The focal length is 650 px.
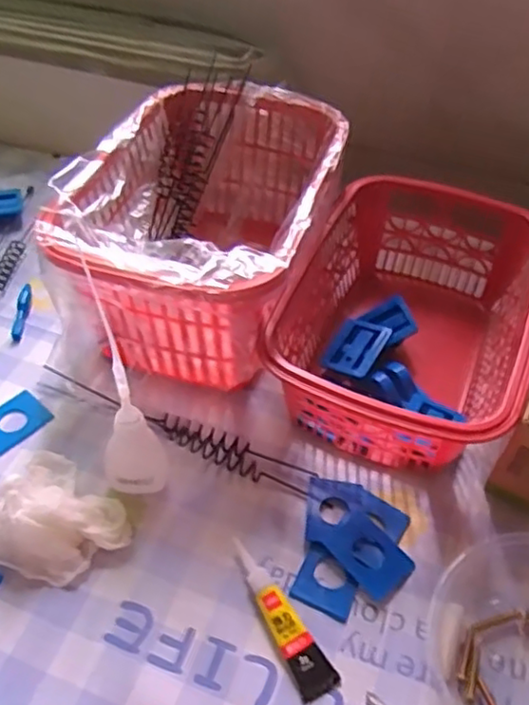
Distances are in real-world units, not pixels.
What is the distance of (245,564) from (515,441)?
0.16 metres

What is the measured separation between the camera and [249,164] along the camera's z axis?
525 millimetres

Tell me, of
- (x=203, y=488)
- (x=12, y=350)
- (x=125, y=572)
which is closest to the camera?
(x=125, y=572)

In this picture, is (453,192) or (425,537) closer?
(425,537)

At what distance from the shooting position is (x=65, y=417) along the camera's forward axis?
0.42 meters

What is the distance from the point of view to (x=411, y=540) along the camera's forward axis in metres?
0.37

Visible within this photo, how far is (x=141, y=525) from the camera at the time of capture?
14.44 inches

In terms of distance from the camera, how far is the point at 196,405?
0.43m

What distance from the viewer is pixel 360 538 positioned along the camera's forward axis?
364 mm

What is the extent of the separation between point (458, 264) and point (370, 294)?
69mm

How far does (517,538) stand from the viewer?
1.204ft

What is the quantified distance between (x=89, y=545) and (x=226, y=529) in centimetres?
7.5

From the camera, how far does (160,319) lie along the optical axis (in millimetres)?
382

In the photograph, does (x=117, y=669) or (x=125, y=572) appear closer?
(x=117, y=669)

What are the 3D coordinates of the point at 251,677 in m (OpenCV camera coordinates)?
(-0.007, 0.158, 0.316)

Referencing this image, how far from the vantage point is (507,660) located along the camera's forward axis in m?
0.33

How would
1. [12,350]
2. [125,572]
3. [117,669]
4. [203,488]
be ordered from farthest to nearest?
1. [12,350]
2. [203,488]
3. [125,572]
4. [117,669]

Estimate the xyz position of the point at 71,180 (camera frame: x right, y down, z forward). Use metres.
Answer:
(-0.121, -0.108, 0.400)

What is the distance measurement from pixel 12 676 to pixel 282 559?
0.14 metres

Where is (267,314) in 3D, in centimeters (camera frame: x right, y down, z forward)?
(0.2, -2.2, 37.7)

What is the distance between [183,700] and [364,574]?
112mm

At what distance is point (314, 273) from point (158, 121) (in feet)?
0.56

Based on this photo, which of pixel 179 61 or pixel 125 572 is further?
pixel 179 61
